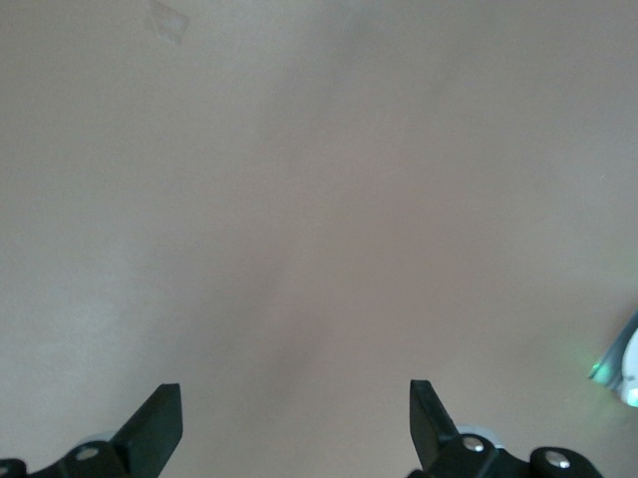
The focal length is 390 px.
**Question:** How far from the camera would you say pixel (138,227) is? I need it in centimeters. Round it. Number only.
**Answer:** 33

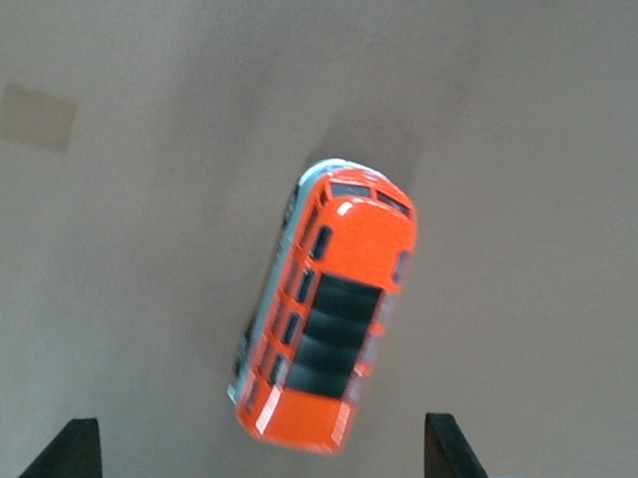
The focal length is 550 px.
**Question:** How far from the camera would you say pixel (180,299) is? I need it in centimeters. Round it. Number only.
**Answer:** 26

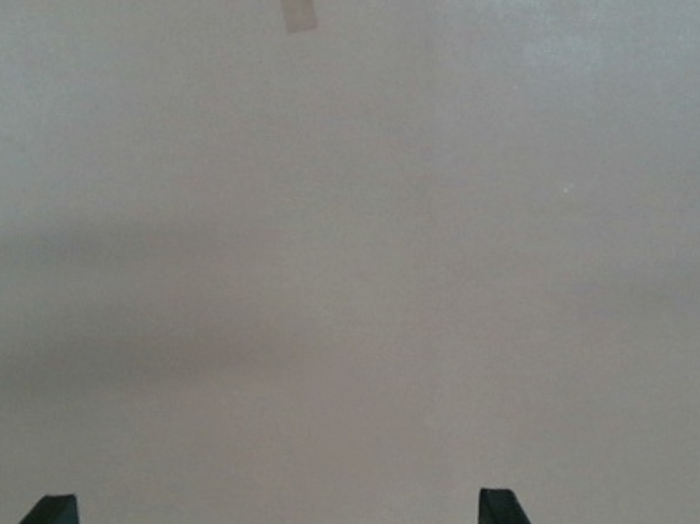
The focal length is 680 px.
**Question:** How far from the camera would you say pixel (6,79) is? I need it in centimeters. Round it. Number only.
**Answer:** 49

